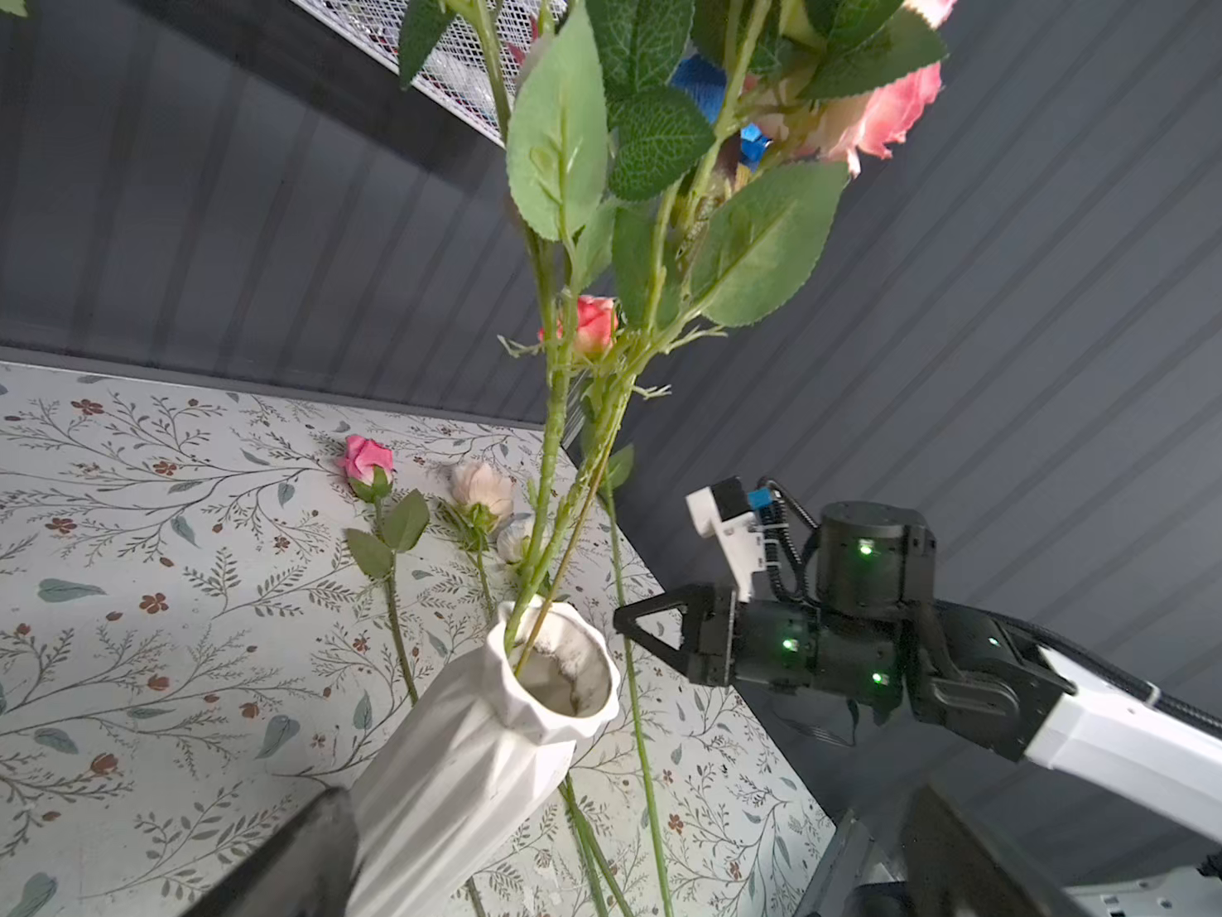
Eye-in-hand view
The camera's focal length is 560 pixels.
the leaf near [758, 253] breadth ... 3.3 cm
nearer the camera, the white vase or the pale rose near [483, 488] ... the white vase
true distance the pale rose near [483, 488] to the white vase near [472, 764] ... 45.0 cm
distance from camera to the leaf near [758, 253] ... 17.0 cm
